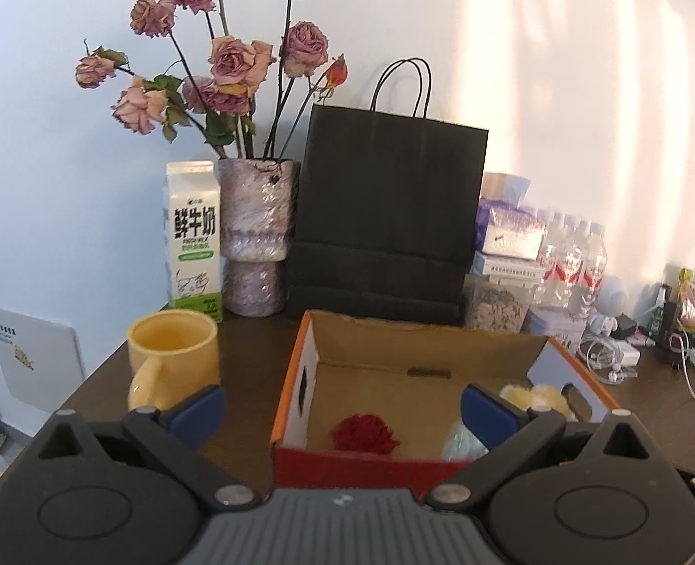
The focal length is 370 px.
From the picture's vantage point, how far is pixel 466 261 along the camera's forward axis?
0.52m

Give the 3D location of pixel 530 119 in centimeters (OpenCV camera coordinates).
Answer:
(32.9, -29.7, 56.1)

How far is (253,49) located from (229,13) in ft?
0.90

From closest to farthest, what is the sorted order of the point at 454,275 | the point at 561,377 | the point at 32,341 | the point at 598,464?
the point at 598,464, the point at 561,377, the point at 454,275, the point at 32,341

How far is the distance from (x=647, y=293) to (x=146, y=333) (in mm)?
970

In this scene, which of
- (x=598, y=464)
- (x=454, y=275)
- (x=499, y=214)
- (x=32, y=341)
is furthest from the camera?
(x=32, y=341)

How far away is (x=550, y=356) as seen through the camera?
0.43 m

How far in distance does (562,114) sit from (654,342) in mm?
542

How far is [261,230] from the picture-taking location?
1.692 ft

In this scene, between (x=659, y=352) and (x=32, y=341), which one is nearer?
(x=659, y=352)

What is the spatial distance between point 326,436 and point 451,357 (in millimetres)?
204

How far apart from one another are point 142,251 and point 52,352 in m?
0.46

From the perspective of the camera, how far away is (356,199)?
1.683ft

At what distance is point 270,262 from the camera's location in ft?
1.82

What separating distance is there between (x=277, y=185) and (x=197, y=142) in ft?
0.72

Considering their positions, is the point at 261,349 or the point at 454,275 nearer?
the point at 261,349

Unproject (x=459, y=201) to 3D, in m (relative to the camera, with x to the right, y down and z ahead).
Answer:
(0.158, -0.115, 0.498)

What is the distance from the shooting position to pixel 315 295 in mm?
555

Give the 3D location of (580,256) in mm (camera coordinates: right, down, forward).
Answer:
(442, -53, 598)

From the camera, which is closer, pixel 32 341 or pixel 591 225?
pixel 591 225

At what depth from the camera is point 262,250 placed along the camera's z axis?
52.6 centimetres

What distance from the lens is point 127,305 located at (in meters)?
0.69

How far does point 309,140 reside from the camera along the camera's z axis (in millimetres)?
491
